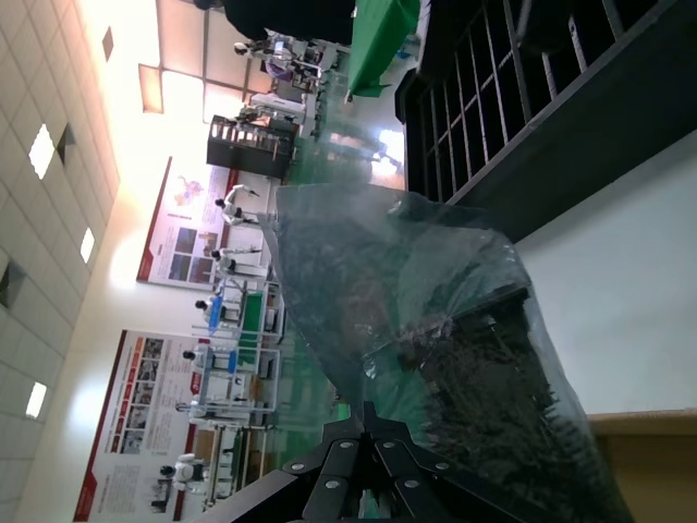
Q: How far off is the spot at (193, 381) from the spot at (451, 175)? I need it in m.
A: 7.08m
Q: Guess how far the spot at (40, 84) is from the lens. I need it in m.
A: 4.68m
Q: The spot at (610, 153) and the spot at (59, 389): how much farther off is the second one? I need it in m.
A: 6.06m
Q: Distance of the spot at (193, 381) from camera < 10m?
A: yes
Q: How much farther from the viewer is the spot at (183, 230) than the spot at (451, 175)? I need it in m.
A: 7.10m
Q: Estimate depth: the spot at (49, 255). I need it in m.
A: 5.60m
